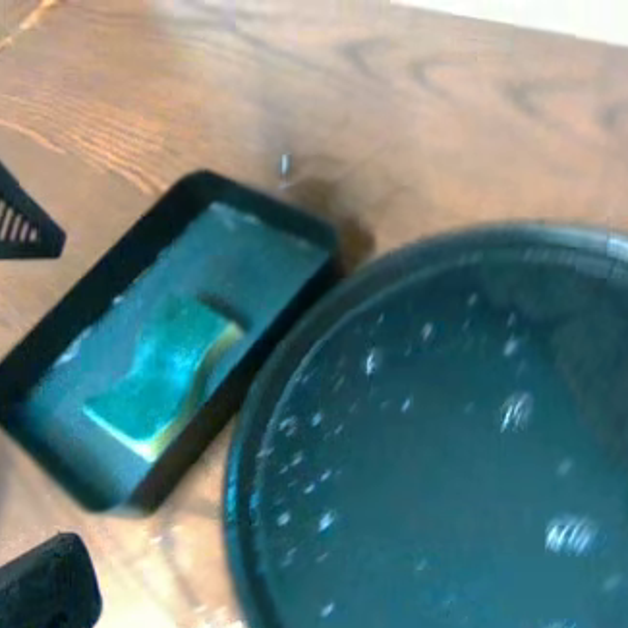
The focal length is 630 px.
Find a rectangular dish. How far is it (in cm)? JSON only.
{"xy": [246, 252], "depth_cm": 54.5}
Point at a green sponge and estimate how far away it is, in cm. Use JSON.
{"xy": [169, 368], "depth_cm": 47.0}
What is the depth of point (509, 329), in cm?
44.0
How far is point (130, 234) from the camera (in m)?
0.538
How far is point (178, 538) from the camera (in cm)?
42.5
